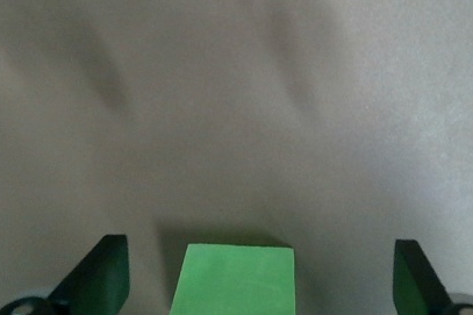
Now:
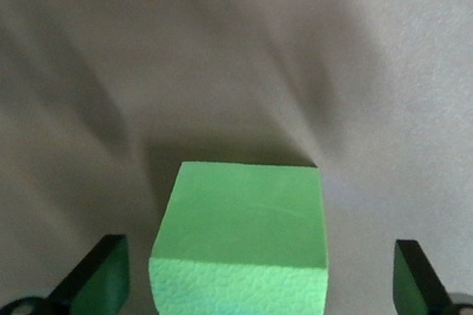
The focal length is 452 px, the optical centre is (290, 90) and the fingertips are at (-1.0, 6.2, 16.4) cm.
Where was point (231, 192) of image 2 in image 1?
[226, 270]
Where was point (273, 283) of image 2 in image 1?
out of view
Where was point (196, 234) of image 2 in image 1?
[200, 305]
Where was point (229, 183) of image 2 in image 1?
[224, 262]
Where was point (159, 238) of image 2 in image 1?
[173, 309]
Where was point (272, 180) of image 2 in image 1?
[257, 260]
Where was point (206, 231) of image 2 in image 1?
[207, 303]
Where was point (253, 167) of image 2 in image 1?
[243, 248]
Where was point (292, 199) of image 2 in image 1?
[271, 275]
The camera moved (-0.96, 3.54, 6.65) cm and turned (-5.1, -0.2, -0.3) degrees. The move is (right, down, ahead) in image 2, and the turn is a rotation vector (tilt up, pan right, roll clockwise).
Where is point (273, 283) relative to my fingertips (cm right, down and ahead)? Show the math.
In image 1: out of view, so can't triangulate
Depth ≈ 13.9 cm
Right of the camera = (x - centre x) · depth / focal length = (273 - 290) · 13.9 / 452 = -0.5 cm
Down from the camera = (y - centre y) · depth / focal length = (283 - 90) · 13.9 / 452 = 5.9 cm
From the fingertips = (right, down, depth) - fingertips = (-0.5, 5.9, 13.9) - (-1.0, 6.2, 16.4) = (0.5, -0.3, -2.5) cm
Between the fingers? yes
